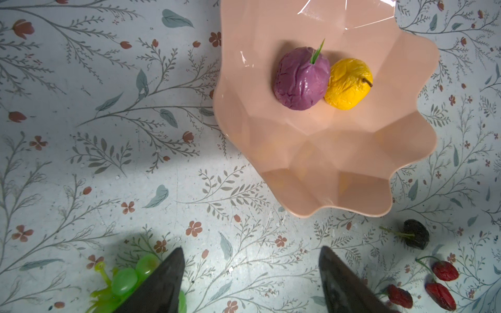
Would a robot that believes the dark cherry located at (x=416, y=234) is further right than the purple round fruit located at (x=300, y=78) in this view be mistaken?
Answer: no
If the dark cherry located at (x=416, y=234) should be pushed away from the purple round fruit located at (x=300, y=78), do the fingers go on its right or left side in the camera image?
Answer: left
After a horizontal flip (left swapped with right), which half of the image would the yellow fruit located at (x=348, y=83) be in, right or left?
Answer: left
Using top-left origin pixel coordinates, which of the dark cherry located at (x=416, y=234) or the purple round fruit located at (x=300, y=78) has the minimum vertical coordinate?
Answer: the purple round fruit
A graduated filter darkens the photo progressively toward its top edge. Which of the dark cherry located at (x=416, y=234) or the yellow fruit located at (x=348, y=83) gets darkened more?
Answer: the yellow fruit
